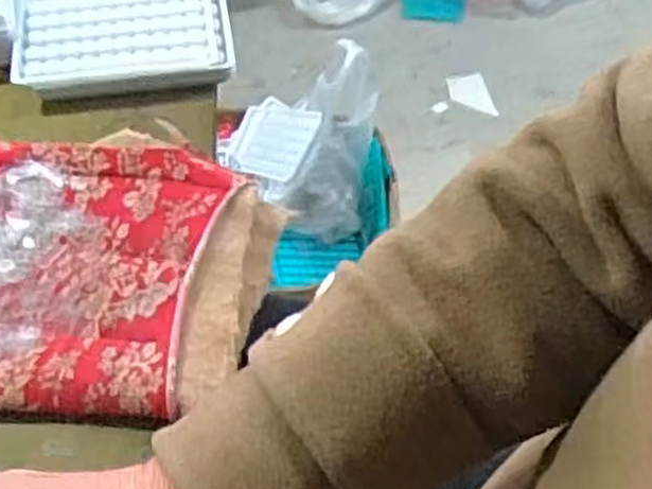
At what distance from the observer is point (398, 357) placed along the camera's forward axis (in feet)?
0.932

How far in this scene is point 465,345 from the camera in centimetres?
29.6

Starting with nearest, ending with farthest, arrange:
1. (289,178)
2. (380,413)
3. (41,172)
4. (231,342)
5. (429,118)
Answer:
(380,413) < (231,342) < (41,172) < (289,178) < (429,118)

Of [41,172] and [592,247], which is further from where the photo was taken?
[41,172]

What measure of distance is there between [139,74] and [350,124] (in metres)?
0.510

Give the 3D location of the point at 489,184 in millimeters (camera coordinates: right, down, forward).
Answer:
(60, -22, 314)

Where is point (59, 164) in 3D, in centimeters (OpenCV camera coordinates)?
(-14.8, -4.4, 45.5)

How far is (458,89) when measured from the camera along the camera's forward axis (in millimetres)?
1591

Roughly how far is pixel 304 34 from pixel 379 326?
146.5cm

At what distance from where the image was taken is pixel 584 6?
1.761 metres

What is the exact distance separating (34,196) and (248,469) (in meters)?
0.237

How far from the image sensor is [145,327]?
39.7cm

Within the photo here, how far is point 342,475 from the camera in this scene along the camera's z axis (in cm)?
28.1

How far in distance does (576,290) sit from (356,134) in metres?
0.733

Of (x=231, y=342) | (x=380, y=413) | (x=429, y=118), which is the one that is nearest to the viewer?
(x=380, y=413)

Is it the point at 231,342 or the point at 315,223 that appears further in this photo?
the point at 315,223

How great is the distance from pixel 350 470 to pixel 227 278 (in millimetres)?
163

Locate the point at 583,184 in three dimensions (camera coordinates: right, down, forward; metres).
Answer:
(0.089, -0.021, 0.297)

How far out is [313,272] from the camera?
1.002 metres

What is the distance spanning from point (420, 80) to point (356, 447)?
1.412 meters

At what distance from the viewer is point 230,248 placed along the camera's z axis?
0.431m

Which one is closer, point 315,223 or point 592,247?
point 592,247

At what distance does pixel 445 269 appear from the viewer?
30.6cm
